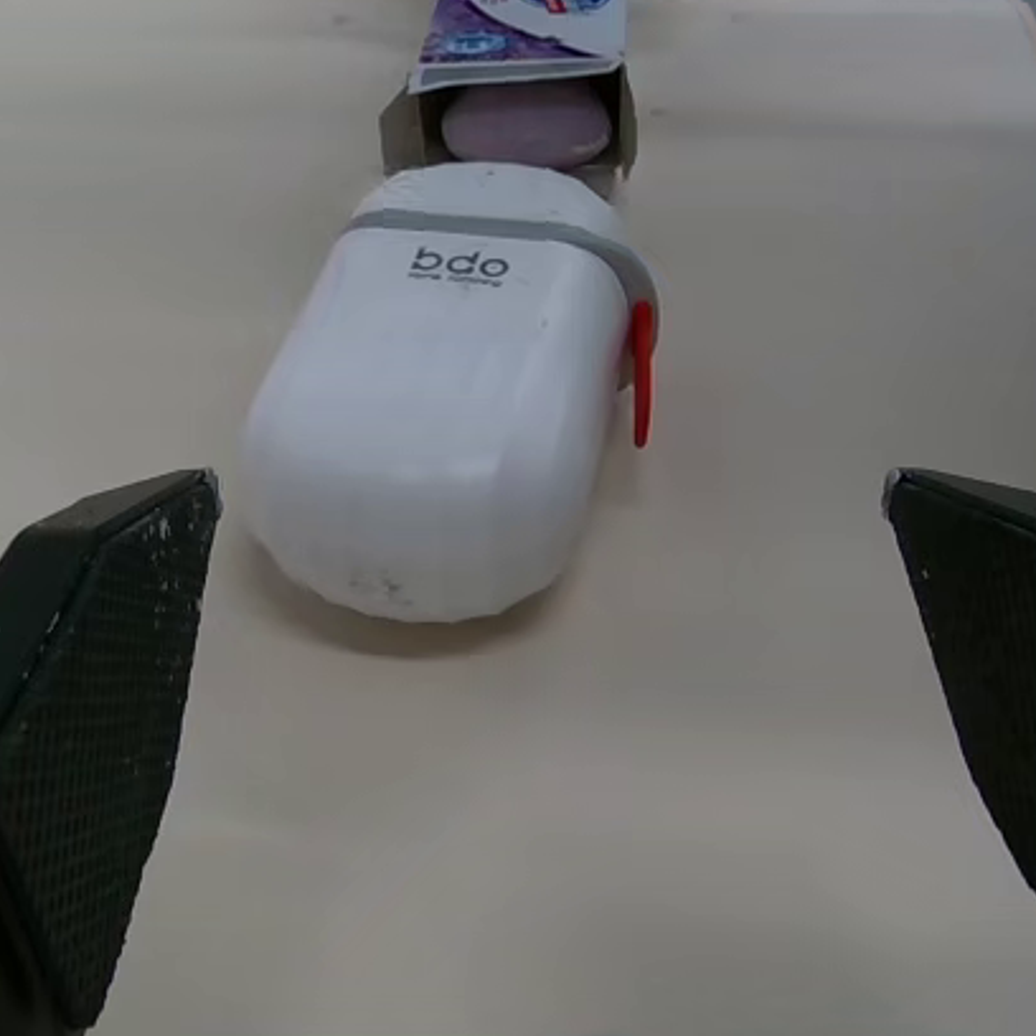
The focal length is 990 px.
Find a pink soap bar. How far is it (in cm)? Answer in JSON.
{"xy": [521, 125], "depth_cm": 27.3}
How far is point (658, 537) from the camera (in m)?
0.189
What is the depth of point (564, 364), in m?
0.177
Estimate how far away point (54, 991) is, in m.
0.066
